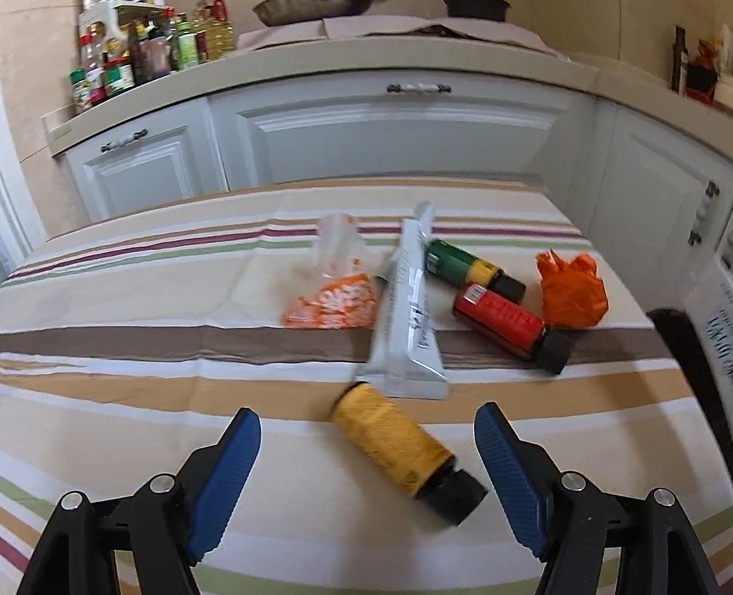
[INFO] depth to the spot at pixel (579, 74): 50.7 cm
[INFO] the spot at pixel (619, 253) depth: 59.9 cm
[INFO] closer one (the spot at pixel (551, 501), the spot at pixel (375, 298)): the spot at pixel (551, 501)
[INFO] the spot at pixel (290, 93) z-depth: 55.0 cm
